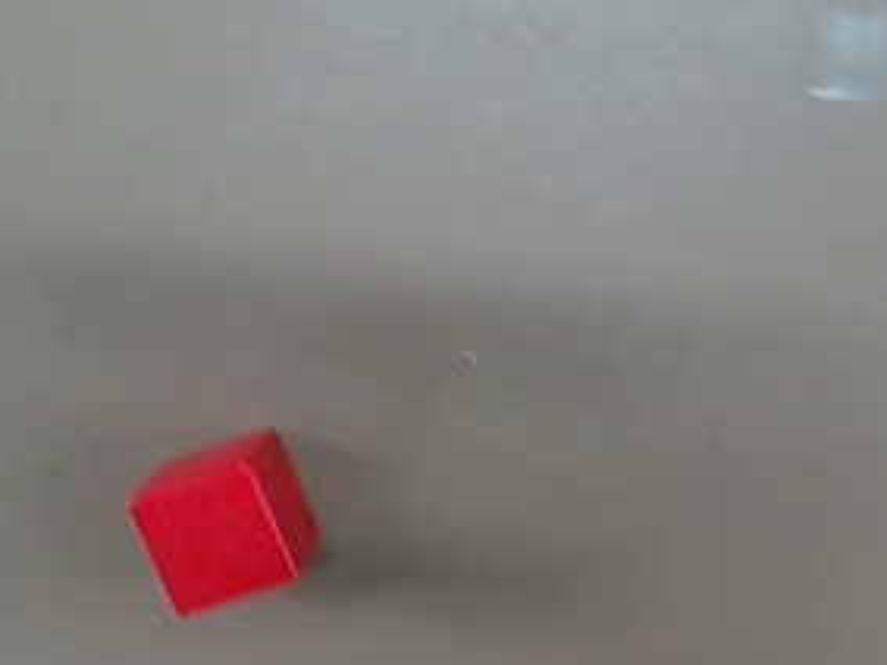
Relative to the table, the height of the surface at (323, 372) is 0 mm.
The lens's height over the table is 459 mm.
